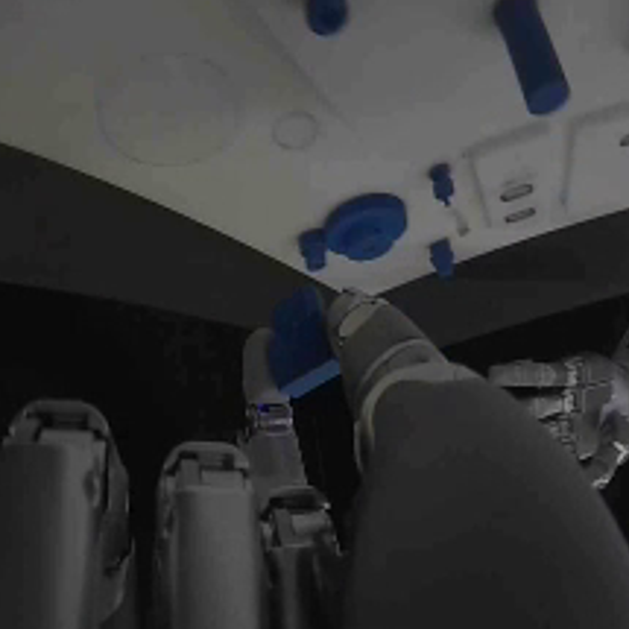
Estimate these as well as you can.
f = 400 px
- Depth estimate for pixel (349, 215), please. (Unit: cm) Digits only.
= 26.0
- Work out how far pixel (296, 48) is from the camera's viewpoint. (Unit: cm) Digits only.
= 14.0
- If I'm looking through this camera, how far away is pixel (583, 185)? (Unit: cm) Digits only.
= 26.2
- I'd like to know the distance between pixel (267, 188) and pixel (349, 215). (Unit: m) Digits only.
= 0.056
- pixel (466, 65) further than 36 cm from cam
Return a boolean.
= False
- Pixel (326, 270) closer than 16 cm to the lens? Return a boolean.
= False
